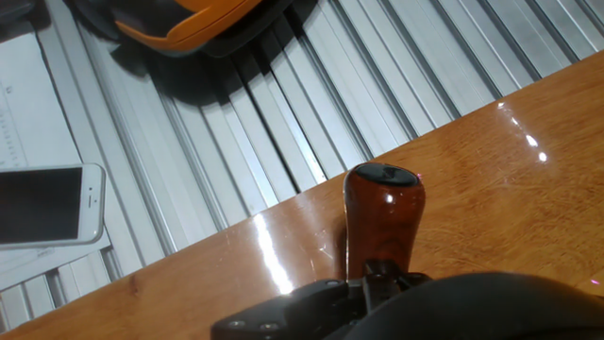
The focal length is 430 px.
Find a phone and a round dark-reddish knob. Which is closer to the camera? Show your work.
Phone: at (51, 196), depth ~ 34.9 cm
Round dark-reddish knob: at (384, 195), depth ~ 20.6 cm
Comparison: 20.6 < 34.9
Answer: round dark-reddish knob
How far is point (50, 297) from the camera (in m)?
0.333
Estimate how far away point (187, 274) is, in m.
0.338
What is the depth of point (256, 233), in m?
0.349
